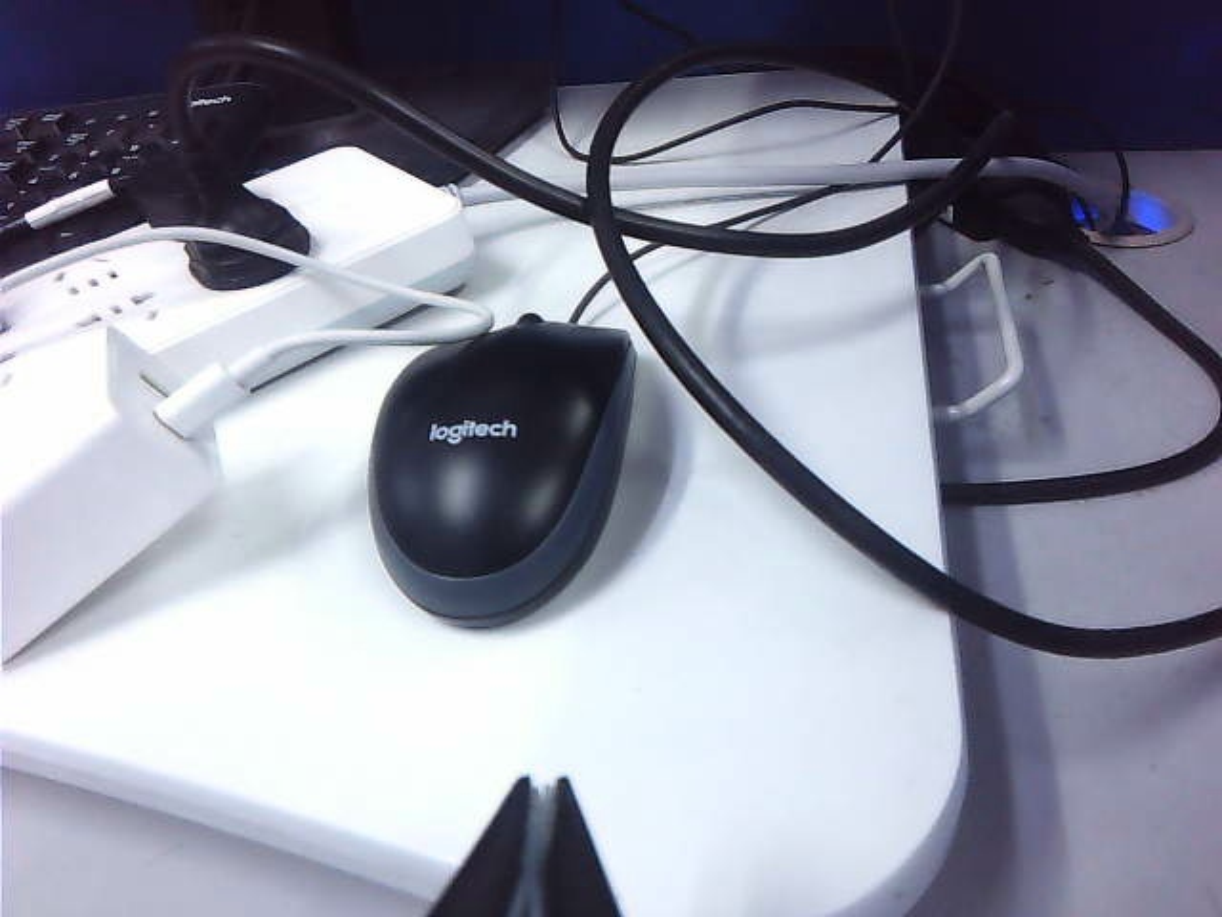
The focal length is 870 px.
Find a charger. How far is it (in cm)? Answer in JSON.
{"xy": [86, 497], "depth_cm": 18.7}
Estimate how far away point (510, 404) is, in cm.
19.8
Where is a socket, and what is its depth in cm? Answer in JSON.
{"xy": [365, 218], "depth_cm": 29.8}
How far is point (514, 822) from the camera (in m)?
0.09
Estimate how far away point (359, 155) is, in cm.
34.3
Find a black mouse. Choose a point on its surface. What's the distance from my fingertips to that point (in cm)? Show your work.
Where the fingertips would meet: at (540, 794), depth ~ 9.6 cm
Black mouse: at (501, 469), depth ~ 18.7 cm
Ahead = object depth - fingertip depth = 18.7 - 9.6 = 9.1 cm
Right of the fingertips ~ -1.7 cm
Down from the fingertips ~ -3.4 cm
Total distance = sqrt(ahead**2 + right**2 + down**2) = sqrt(9.1**2 + (-1.7)**2 + (-3.4)**2) = 9.9 cm
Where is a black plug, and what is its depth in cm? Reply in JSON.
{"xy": [245, 264], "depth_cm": 26.7}
